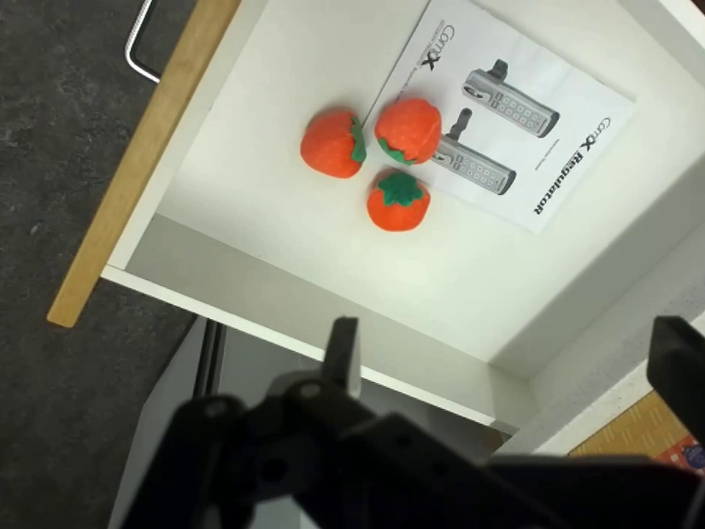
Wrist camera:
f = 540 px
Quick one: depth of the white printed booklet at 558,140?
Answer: About 474 mm
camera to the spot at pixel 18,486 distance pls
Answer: About 1842 mm
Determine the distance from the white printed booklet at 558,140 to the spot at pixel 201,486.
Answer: About 462 mm
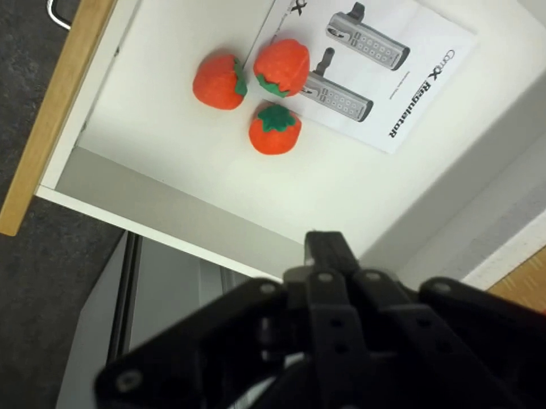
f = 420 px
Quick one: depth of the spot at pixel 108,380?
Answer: About 84 mm
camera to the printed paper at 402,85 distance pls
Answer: About 464 mm
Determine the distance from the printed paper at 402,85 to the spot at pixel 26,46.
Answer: About 991 mm
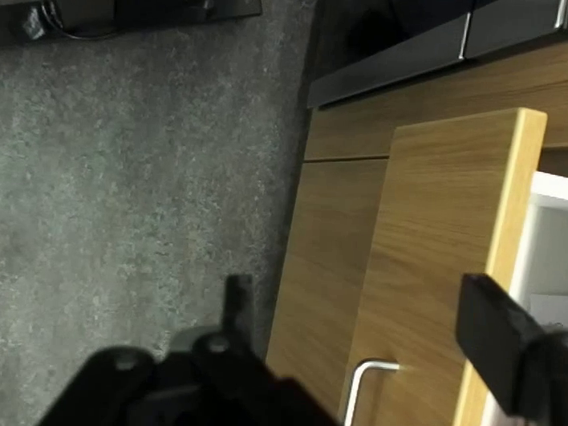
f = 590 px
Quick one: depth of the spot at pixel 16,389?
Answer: About 1058 mm
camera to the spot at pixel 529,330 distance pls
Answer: About 134 mm
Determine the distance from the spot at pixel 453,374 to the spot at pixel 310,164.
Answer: About 680 mm
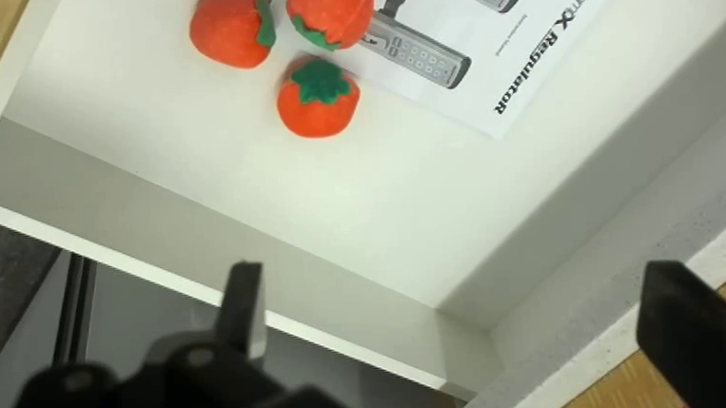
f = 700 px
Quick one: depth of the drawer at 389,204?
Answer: About 571 mm
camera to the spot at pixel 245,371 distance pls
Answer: About 112 mm
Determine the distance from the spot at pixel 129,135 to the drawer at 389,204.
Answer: About 211 mm
